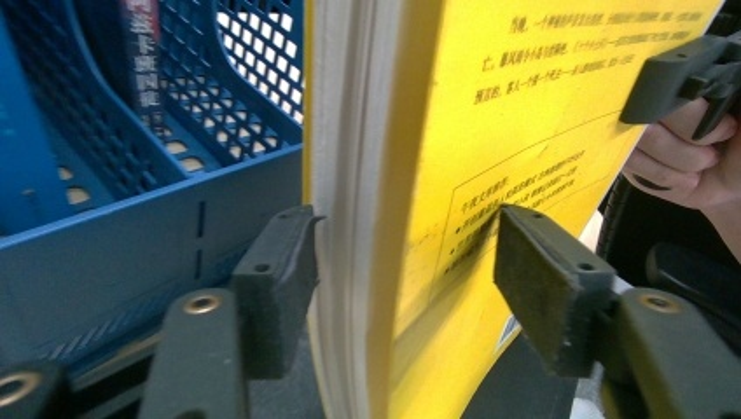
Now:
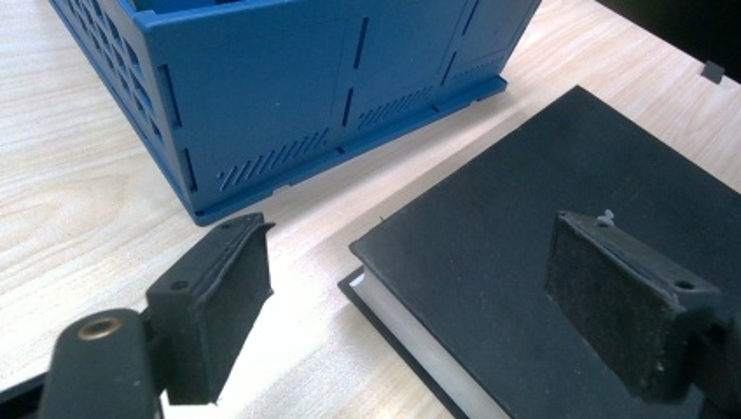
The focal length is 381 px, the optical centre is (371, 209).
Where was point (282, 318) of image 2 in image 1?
out of view
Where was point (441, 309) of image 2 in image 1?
out of view
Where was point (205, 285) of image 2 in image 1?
on the gripper
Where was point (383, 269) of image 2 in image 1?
out of view
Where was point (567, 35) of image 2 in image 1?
hidden
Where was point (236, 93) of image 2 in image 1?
[58, 288]
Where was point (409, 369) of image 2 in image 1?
out of view
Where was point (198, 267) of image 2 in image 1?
on the gripper
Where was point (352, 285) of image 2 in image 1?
out of view
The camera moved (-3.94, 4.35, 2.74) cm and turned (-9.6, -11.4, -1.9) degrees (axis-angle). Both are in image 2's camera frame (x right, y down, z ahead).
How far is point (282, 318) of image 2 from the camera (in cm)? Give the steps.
In image 1: out of view, so can't triangulate
Depth ≈ 16.0 cm
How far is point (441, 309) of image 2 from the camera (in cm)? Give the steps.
In image 1: out of view, so can't triangulate
Depth ≈ 13.6 cm
